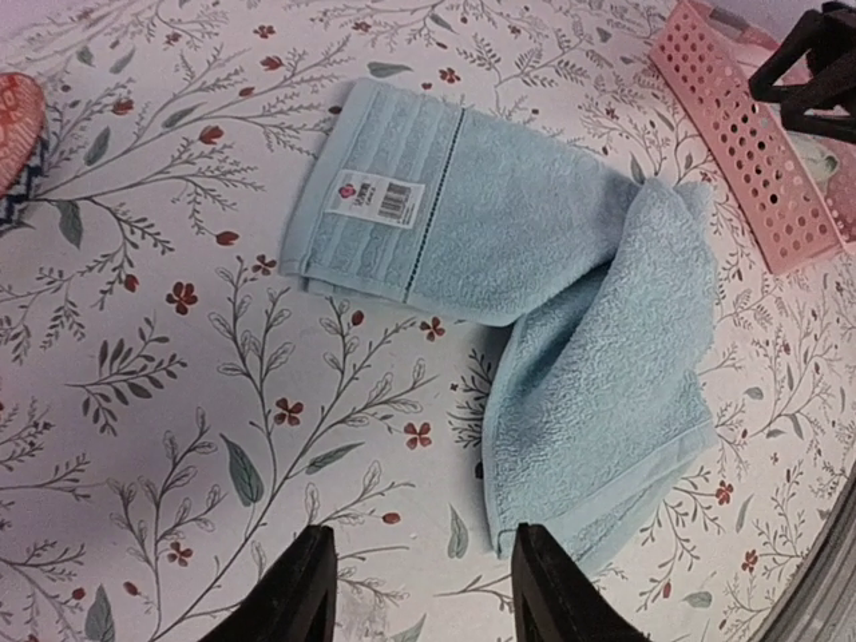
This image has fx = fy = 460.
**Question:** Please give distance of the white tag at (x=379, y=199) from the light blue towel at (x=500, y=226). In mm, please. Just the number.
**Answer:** 68

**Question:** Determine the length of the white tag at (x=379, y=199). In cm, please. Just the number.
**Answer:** 4.6

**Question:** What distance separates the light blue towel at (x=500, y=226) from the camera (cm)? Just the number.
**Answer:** 24.5

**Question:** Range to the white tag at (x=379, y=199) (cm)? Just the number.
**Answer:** 23.9

